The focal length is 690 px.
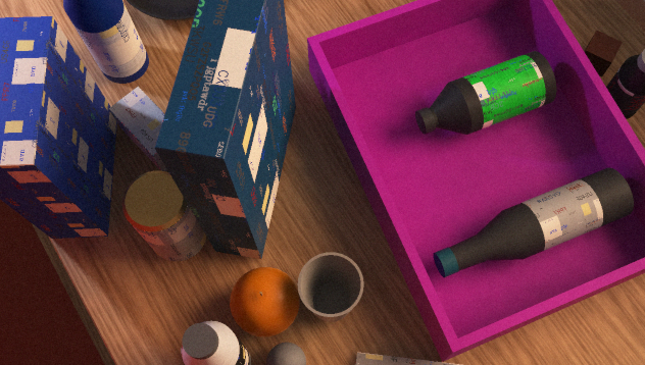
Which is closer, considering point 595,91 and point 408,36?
point 595,91

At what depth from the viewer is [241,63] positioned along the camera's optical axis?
0.568 m

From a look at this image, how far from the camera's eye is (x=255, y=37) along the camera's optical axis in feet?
1.896

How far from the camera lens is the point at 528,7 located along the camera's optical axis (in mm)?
887

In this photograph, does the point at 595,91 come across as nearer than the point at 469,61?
Yes

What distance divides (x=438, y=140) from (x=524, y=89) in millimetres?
120

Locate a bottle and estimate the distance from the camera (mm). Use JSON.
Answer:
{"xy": [491, 96], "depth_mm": 806}

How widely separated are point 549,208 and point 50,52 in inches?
21.23

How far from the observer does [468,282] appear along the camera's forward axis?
2.594ft

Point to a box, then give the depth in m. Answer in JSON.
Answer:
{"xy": [140, 122], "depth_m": 0.817}

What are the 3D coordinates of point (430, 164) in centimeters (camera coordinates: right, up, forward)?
(13.2, 2.2, 84.6)

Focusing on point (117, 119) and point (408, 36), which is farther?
point (408, 36)

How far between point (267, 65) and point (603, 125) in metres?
0.422

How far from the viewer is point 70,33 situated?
0.927 metres

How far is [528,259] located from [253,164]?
35.2cm

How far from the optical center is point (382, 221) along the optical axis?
800 millimetres

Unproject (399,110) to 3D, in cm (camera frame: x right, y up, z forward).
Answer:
(9.8, 9.1, 87.4)

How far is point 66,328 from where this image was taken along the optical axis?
1.433m

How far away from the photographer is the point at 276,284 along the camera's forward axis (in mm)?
730
